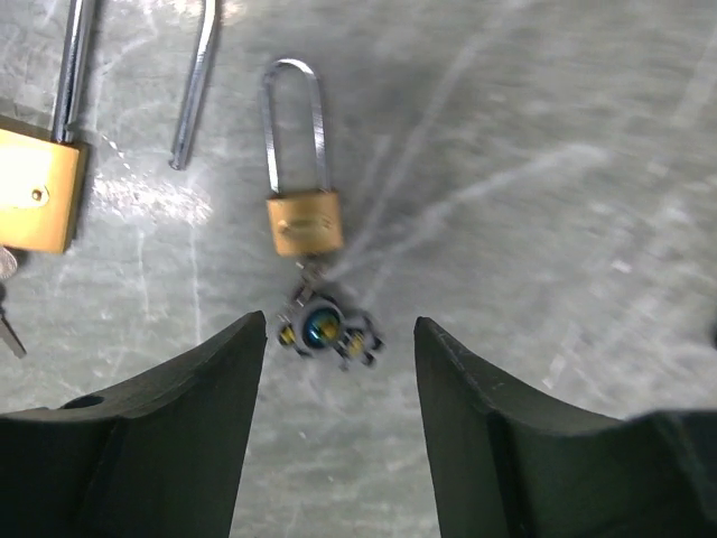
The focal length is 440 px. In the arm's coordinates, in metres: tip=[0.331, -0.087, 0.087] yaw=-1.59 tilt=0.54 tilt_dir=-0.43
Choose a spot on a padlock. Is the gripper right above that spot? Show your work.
Padlock: at (305, 219)
Going straight down, the gripper lands at: (313, 256)
Offset right in the picture ≈ -0.004 m
Offset up in the picture ≈ 0.022 m
Picture right, in the arm's axes = (cos(yaw), sin(yaw)) = (cos(-1.59), sin(-1.59)) = (-0.019, -1.000)
Picture up, in the arm's axes = (-sin(yaw), cos(yaw)) = (1.000, -0.019)
Move = offset right * picture right + offset up * picture up = -0.004 * (-0.019, -1.000) + 0.022 * (1.000, -0.019) = (0.022, 0.004) m
Goal = tip + move = (0.331, -0.087) + (0.022, 0.004) = (0.353, -0.083) m
Length of the move = sqrt(0.022^2 + 0.004^2) = 0.022 m
Lined up (within 0.02 m)? 0.022 >= 0.02, so no
